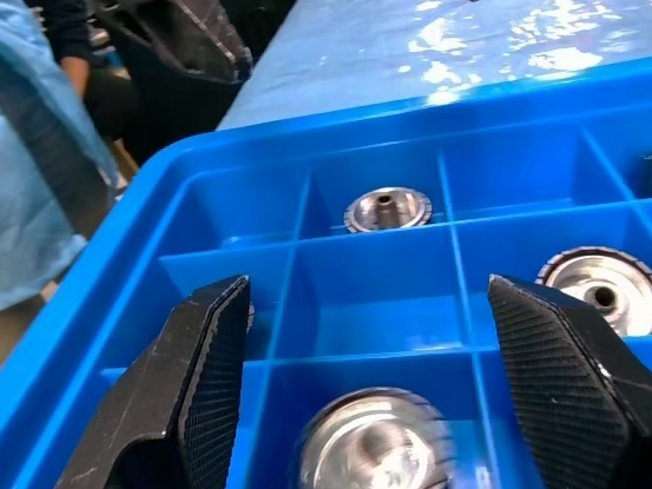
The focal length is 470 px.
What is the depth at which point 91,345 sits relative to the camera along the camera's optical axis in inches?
5.30

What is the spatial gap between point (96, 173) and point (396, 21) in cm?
53.8

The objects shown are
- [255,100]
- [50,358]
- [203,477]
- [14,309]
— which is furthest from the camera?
[14,309]

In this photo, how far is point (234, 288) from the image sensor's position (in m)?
0.092

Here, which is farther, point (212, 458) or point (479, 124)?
point (479, 124)

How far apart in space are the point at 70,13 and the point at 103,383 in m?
0.886

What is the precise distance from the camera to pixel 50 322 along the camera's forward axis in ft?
0.428

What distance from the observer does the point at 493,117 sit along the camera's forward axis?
17.6 cm

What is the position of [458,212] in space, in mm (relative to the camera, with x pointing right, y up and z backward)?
(55, 13, -197)

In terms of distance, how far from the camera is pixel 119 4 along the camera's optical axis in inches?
3.44

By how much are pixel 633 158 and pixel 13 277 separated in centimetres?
61.8

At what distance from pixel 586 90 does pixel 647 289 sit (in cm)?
7.6

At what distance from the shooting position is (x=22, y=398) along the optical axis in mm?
112

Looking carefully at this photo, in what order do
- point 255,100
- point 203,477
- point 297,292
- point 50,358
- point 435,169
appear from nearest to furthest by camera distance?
point 203,477 → point 50,358 → point 297,292 → point 435,169 → point 255,100

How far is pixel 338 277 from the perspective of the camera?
6.69 inches

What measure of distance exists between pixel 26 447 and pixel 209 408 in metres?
0.072

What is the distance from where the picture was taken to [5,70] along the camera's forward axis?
574 mm

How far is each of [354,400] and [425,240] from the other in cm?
6.0

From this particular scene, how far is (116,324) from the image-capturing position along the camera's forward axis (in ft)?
0.467

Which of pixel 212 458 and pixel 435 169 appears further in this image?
pixel 435 169

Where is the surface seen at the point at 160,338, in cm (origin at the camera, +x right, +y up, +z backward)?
(-2.7, -1.5, -7.4)

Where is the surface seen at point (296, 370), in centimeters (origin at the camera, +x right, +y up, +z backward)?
(-0.9, -3.5, -13.0)

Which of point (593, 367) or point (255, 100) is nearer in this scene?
point (593, 367)
